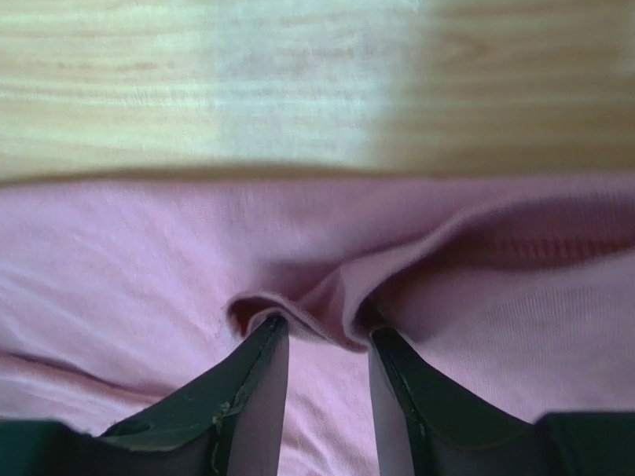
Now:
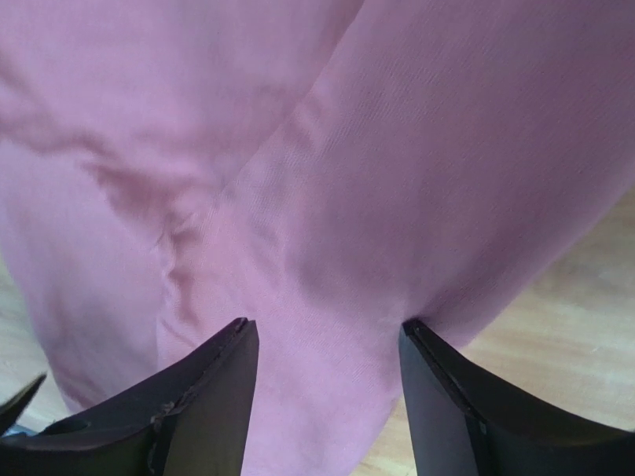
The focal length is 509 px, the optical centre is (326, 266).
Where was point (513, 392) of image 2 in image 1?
on the gripper
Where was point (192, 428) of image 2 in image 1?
on the gripper
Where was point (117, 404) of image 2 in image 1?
on the gripper
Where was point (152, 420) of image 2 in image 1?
on the gripper
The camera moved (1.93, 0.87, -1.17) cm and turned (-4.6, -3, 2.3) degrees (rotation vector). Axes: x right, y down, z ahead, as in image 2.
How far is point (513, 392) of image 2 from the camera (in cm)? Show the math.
Match in image 1: it moves with the camera, so can't triangulate
Estimated depth ≈ 8.8 cm
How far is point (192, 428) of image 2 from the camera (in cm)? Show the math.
Match in image 1: it moves with the camera, so can't triangulate
Estimated depth ≈ 8.4 cm
